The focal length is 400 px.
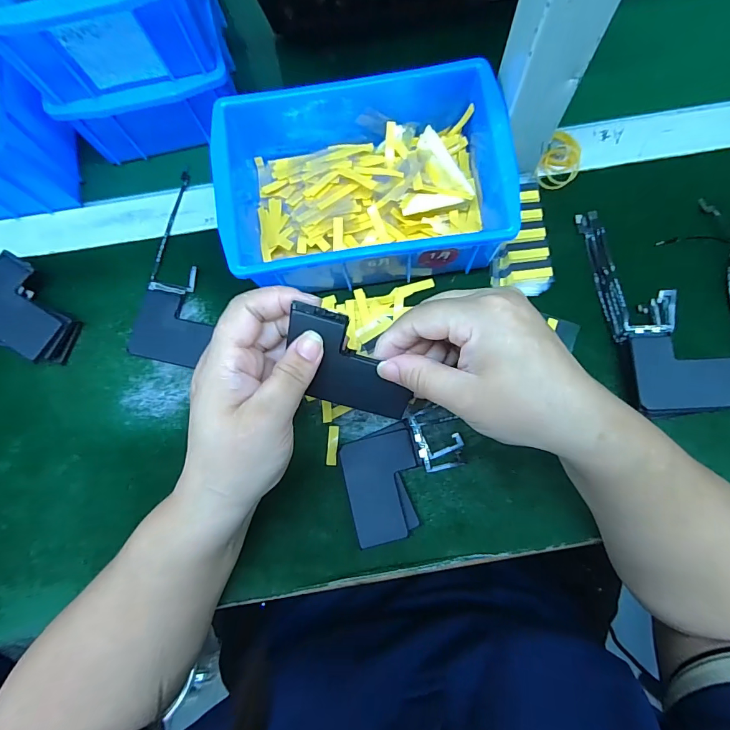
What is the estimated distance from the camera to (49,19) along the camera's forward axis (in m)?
0.270

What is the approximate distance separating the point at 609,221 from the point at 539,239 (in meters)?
0.066

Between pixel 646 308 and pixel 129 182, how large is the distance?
1.540 feet

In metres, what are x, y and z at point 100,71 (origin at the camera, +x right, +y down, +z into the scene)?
(-0.178, -0.198, 0.304)

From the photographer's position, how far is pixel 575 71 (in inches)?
9.93

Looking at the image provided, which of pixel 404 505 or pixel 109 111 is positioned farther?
pixel 109 111

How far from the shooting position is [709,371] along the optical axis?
0.272m

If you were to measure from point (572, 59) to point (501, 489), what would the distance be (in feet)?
0.914

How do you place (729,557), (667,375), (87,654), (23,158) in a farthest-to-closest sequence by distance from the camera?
(23,158)
(667,375)
(87,654)
(729,557)

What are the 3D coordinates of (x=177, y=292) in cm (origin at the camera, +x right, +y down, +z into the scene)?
(-15.0, -5.6, 34.2)

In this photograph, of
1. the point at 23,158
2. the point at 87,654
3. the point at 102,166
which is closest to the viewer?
the point at 87,654

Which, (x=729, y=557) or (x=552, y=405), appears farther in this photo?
(x=729, y=557)

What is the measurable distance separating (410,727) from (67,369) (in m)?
0.349

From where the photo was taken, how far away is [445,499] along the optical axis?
288 millimetres

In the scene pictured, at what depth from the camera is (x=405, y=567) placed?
278mm

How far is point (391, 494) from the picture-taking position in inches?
11.26

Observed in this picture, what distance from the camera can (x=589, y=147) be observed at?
347mm

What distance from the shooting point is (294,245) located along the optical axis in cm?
31.8

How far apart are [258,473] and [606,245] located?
1.044 feet

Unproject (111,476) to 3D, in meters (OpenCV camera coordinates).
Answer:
(-0.193, 0.088, 0.315)

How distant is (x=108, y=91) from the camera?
318 mm

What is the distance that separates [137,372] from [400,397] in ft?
0.730

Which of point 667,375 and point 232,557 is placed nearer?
point 232,557
